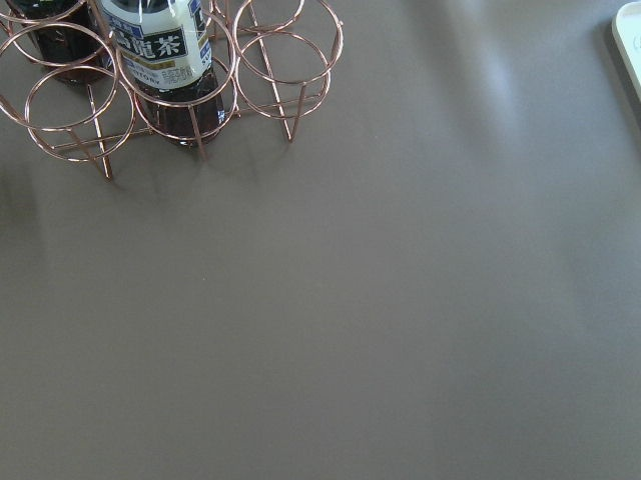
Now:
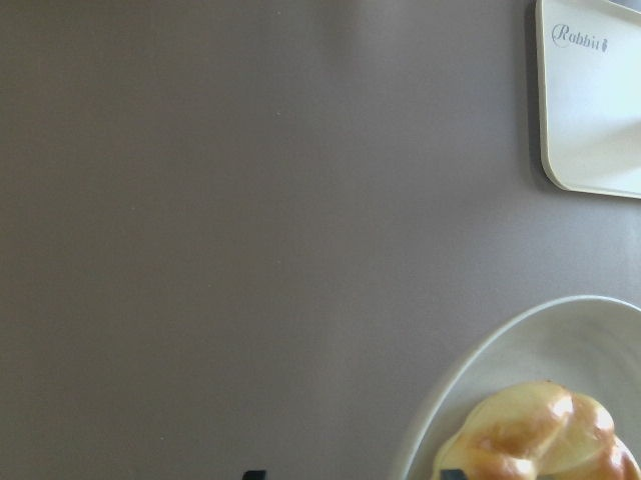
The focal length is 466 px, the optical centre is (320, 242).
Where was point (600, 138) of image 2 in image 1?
out of view
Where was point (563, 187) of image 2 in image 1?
out of view
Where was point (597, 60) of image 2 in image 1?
out of view
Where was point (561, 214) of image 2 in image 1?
out of view
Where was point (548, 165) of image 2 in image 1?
out of view
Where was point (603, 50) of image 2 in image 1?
out of view
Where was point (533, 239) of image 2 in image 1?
out of view
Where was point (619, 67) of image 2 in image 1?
out of view
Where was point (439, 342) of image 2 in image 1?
out of view
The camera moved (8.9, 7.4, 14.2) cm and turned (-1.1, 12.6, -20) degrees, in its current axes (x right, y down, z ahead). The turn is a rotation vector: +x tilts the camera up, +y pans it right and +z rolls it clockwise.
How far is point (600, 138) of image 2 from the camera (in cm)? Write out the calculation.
Match in image 1: out of view, so can't triangulate
Depth by eye ≈ 50.2 cm
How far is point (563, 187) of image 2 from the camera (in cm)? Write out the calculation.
Match in image 1: out of view, so can't triangulate
Depth by eye ≈ 47.1 cm
